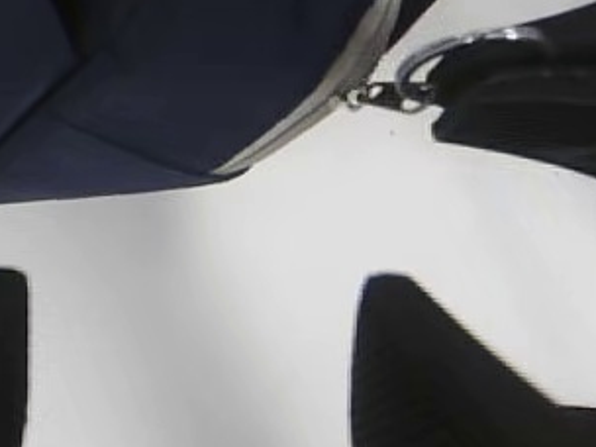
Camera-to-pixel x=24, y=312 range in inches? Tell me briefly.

About 4.5 in from the camera.

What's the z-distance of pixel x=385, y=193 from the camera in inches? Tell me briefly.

Approximately 18.1 in.

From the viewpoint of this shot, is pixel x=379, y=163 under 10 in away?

No.

